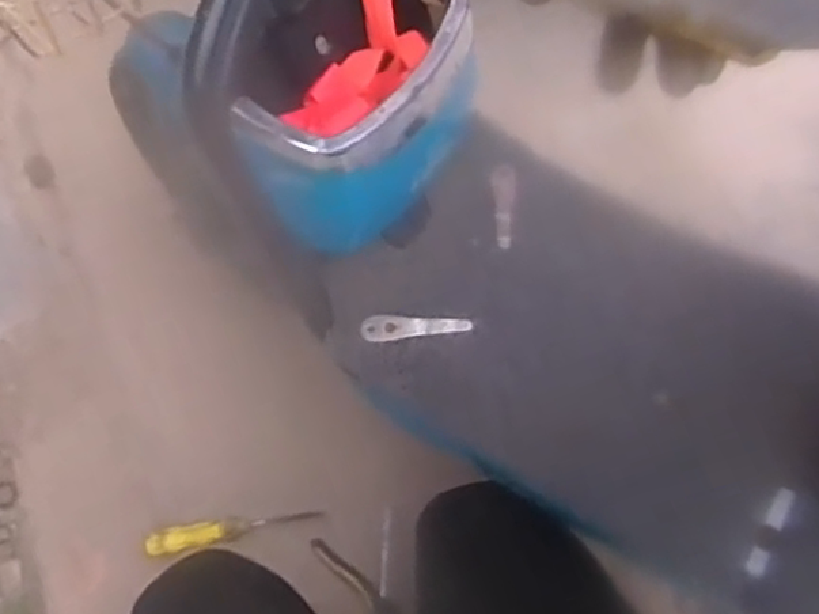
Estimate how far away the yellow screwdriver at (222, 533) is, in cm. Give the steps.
Opposite edges: (146, 554), (322, 511)
Physical size across the line of sight ≈ 20.9 cm
Apparent size = √((322 − 146)² + (554 − 511)²) = 181 px
Focal length ≈ 830 px
Distance = focal length × physical size ÷ apparent size = 830 × 20.9 ÷ 181 = 95.8 cm
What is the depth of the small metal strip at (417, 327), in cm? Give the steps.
Opposite edges: (360, 328), (473, 328)
Physical size across the line of sight ≈ 10.1 cm
Apparent size = 473 − 360 = 113 px
Distance = focal length × physical size ÷ apparent size = 830 × 10.1 ÷ 113 = 74.2 cm
